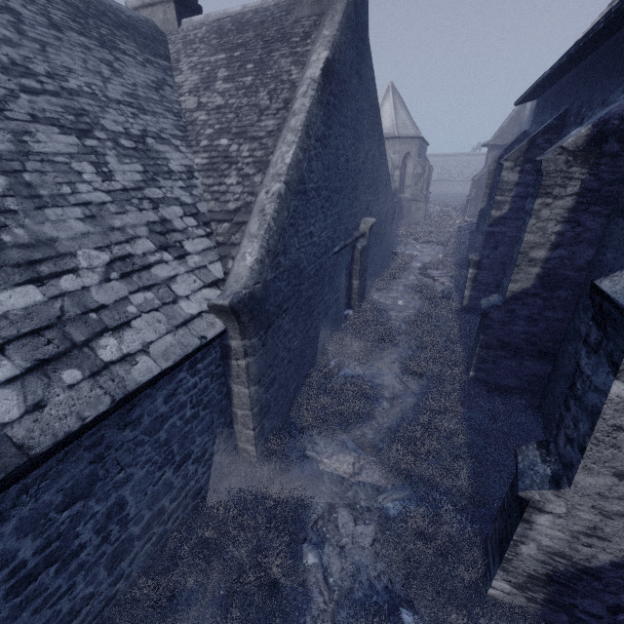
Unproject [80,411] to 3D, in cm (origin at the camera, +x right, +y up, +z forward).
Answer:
(-200, -86, 269)

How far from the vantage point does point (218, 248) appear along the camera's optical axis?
17.2ft

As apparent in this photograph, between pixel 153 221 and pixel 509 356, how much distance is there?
7.20 meters

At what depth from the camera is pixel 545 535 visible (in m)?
2.96

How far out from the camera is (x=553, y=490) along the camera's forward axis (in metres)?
2.75

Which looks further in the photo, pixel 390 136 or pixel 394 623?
pixel 390 136

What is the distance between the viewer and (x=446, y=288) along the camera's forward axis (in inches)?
547

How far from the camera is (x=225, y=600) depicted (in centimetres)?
372

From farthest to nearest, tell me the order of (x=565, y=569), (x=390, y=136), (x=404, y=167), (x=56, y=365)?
1. (x=404, y=167)
2. (x=390, y=136)
3. (x=565, y=569)
4. (x=56, y=365)

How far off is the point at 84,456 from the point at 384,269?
14226 mm

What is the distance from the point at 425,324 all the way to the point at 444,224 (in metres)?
22.9

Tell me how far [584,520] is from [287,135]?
21.0 feet

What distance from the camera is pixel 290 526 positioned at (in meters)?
4.57

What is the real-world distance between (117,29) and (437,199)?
60.6m

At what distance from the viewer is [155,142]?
5848 mm

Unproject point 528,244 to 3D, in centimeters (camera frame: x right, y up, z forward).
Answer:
(398, 124, 573)

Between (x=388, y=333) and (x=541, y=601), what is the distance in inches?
270

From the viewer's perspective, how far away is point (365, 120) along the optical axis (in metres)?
9.58

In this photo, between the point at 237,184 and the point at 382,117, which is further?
the point at 382,117

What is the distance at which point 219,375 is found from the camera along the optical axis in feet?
15.5

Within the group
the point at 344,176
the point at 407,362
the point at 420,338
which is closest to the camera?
the point at 407,362

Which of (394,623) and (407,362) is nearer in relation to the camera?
(394,623)

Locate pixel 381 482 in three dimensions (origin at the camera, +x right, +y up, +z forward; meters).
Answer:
(1.17, -2.86, 5.25)
